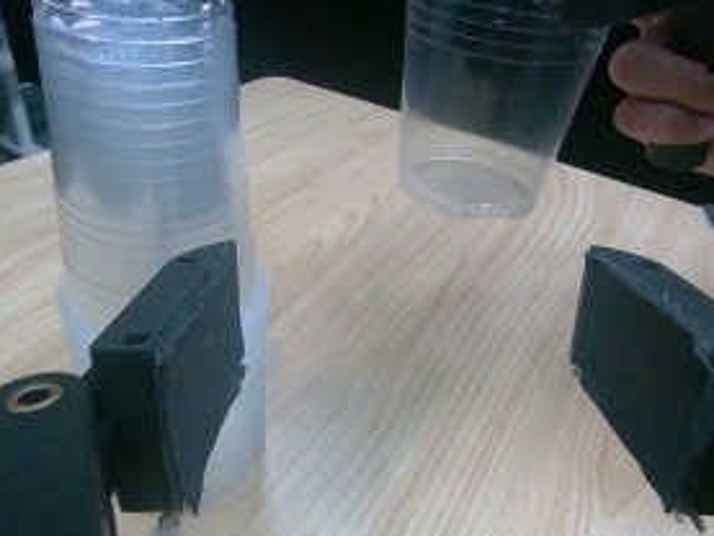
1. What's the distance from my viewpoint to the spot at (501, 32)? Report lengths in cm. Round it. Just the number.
15
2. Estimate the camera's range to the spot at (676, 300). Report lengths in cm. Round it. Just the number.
8
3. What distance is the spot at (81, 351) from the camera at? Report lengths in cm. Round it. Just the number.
18
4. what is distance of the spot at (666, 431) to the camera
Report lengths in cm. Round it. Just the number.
8
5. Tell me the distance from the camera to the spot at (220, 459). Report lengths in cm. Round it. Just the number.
22
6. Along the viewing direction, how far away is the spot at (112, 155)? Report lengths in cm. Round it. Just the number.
15
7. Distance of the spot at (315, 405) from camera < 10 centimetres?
No.
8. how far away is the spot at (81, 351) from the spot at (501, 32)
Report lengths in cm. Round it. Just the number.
16
